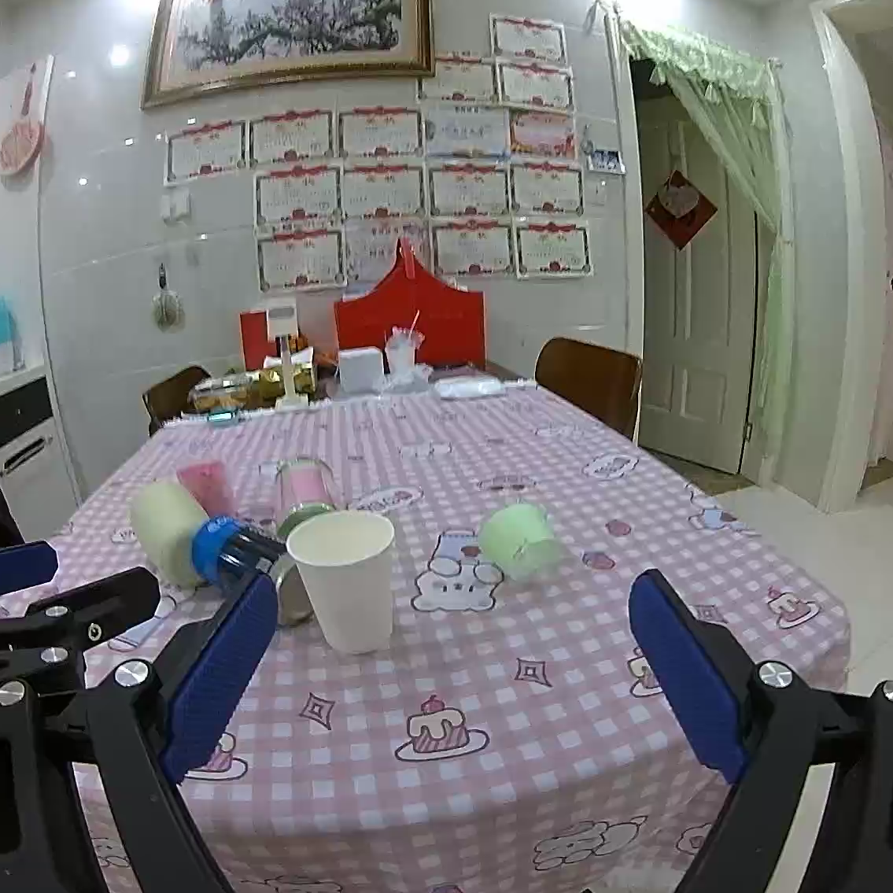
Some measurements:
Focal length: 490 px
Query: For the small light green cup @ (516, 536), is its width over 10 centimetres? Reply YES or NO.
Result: NO
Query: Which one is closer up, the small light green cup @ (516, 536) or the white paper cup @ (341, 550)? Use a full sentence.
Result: The nearer to the camera, of the small light green cup @ (516, 536) and the white paper cup @ (341, 550), is the white paper cup.
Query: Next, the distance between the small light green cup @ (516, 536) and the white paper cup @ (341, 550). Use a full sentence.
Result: The small light green cup @ (516, 536) and the white paper cup @ (341, 550) are 14.2 centimetres apart.
